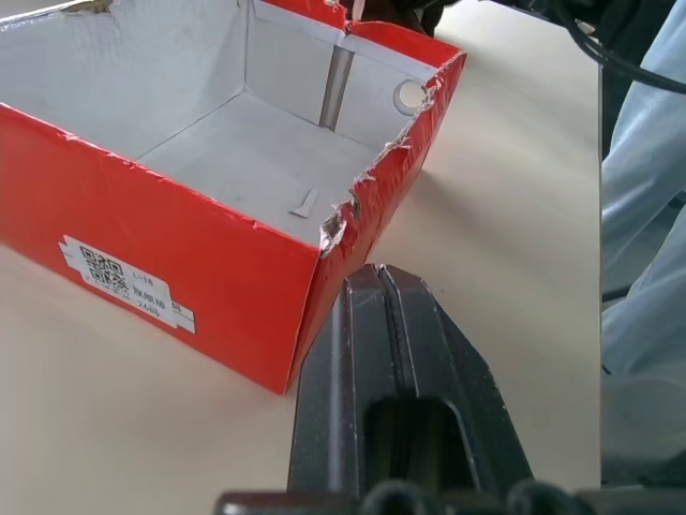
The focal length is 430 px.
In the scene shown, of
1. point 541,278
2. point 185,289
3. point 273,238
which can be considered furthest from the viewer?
point 541,278

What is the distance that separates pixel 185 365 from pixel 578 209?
264mm

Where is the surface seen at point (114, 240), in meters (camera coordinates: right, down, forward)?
(-0.078, -0.006, 0.144)

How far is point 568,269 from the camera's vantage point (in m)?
0.241

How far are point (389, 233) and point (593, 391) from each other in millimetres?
122

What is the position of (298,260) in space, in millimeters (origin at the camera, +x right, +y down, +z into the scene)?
(-12, 0, 112)

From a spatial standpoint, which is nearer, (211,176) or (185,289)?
(185,289)

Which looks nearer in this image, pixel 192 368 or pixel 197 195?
pixel 197 195

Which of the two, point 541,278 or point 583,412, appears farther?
point 541,278

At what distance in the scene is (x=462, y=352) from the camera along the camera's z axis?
6.5 cm

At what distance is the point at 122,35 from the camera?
20.2cm

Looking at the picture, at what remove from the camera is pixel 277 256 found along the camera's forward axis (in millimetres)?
114

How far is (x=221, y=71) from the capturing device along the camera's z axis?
0.275 m

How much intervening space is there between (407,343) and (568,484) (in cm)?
13.9

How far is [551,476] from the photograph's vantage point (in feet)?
0.519

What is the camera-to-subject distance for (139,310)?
16.5 cm

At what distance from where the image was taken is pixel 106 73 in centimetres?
20.1

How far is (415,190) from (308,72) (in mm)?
107

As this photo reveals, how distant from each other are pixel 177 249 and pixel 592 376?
0.616ft

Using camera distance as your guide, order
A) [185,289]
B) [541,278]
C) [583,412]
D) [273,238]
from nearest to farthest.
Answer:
[273,238] → [185,289] → [583,412] → [541,278]

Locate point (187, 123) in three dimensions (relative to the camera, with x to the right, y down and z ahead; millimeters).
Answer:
(-98, -86, 266)

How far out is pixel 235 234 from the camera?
11.7 cm

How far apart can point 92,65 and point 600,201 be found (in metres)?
0.321
